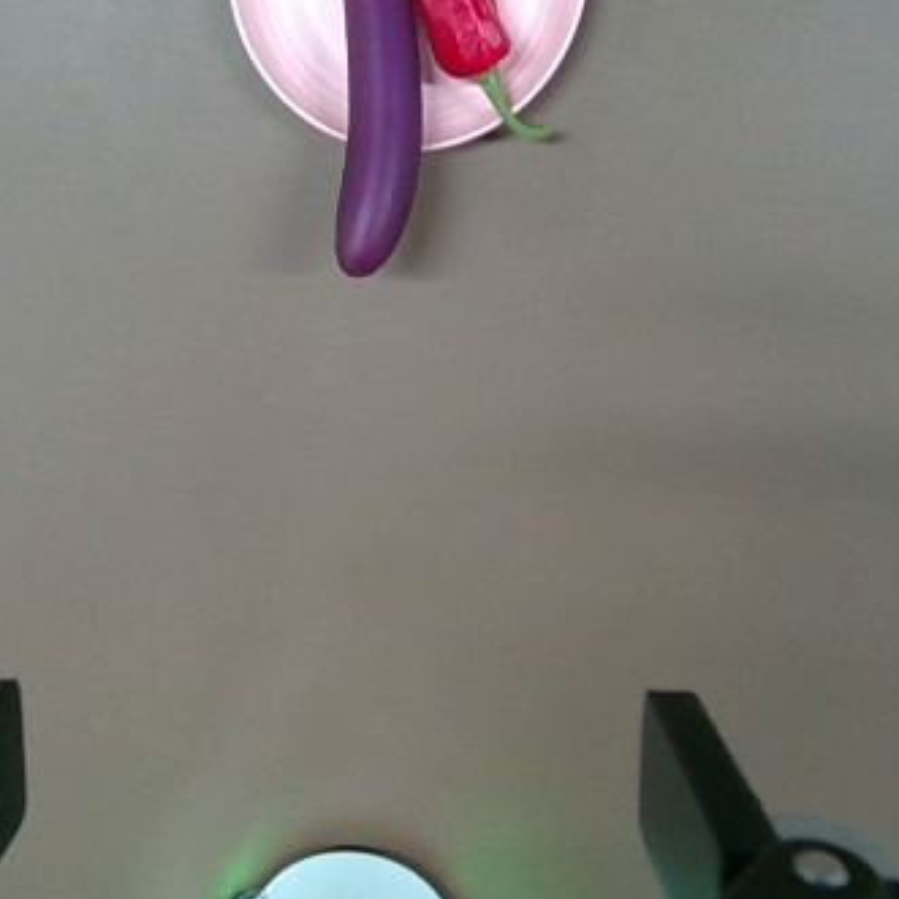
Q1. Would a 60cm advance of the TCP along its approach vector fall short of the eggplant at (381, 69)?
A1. no

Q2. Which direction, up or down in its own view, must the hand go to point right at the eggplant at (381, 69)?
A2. up

